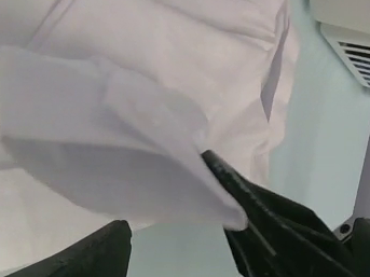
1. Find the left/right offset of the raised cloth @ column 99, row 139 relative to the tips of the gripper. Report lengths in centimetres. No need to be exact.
Left by 5 cm
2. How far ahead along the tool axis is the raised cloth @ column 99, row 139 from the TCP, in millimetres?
Around 25 mm
